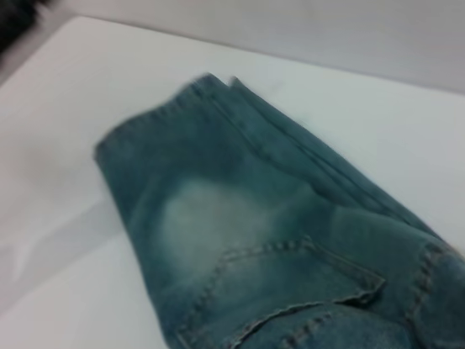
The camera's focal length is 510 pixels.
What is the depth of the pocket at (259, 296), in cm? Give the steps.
Physical span ≈ 14.5 cm
Edges: (179, 338), (339, 255)
Span in pixels = √((339 − 179)² + (338 − 255)²) = 180 px
Distance = focal length × physical span ÷ span in pixels = 510 × 14.5 ÷ 180 = 41.1 cm
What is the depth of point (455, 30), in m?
0.391
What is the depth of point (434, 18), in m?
0.392
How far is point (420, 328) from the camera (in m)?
0.338
